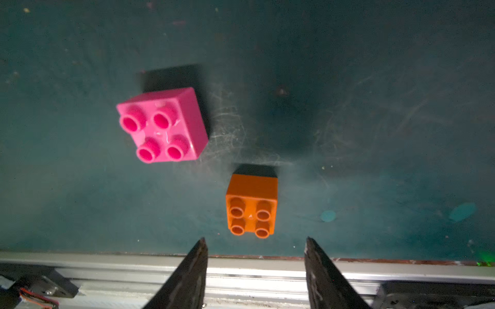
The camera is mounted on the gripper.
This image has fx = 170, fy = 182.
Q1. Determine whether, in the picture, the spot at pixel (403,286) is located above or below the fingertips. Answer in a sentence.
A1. In the picture, the spot at pixel (403,286) is below the fingertips.

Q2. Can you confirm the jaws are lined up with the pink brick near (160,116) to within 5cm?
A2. No

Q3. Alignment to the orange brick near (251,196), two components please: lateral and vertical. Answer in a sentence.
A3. In the wrist camera view, aligning the jaws with the orange brick near (251,196) takes a move of 0.0cm left and 1.8cm up.

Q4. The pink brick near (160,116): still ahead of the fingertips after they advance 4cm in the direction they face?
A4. No

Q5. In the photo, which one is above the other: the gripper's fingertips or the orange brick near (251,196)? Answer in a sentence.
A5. In the photo, the orange brick near (251,196) is above the gripper's fingertips.

